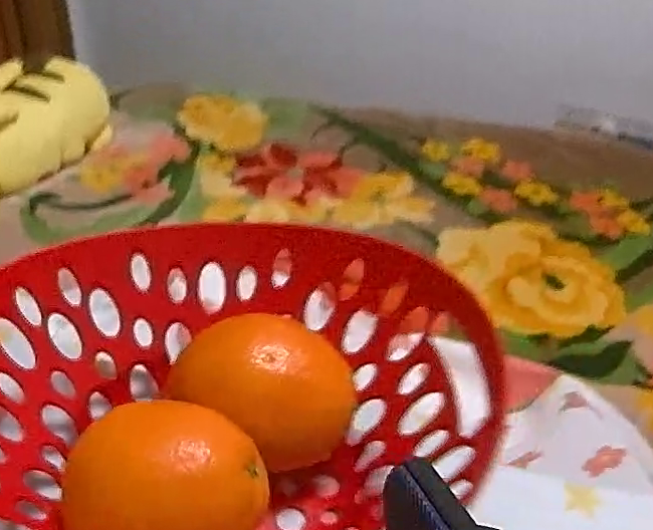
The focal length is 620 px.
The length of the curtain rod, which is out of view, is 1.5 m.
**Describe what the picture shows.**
A red basket with oval holes holds oranges, in front of a floral-patterned cloth with a yellow object with dark stripes at the left and a pale wall behind.

**Report the depth value at the spot at <256, 55>.**
210.1 centimeters.

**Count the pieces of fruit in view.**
Two pieces of fruit.

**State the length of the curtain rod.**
The curtain rod is 1.5 m long.

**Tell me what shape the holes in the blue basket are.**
The basket is red, not blue, and its holes are oval.

